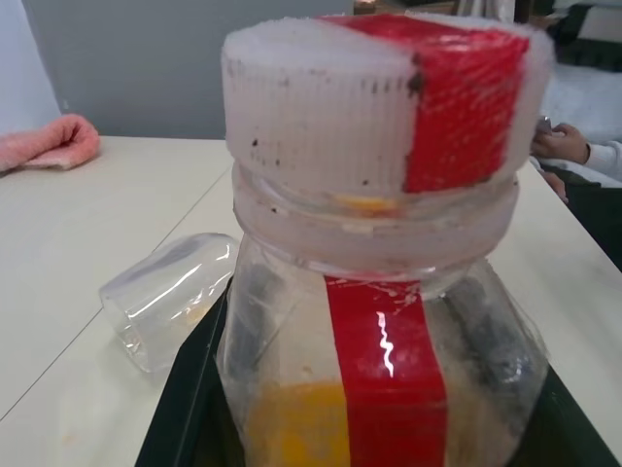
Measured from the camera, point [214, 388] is 6 cm away.
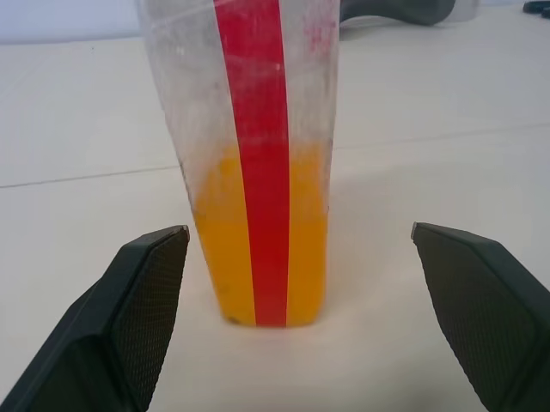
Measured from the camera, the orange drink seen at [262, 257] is 11 cm away.
